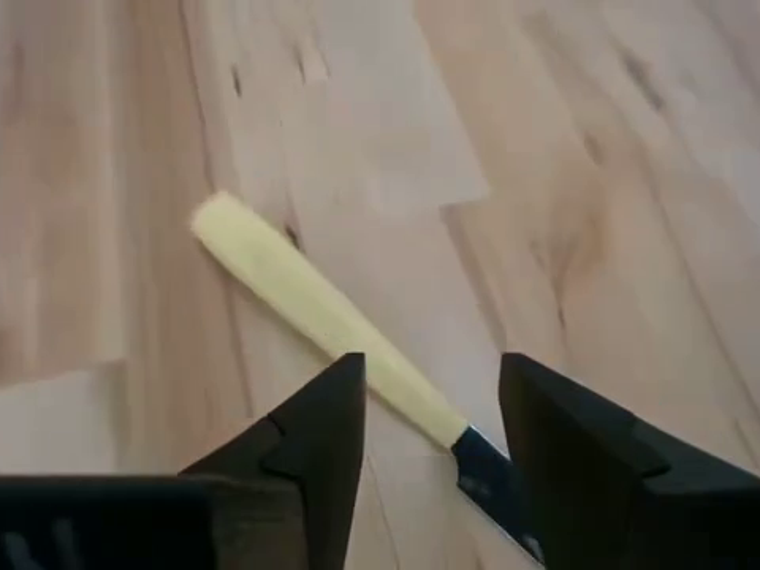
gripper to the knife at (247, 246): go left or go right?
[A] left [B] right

[A] left

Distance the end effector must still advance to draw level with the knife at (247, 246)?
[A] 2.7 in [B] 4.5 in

[A] 2.7 in

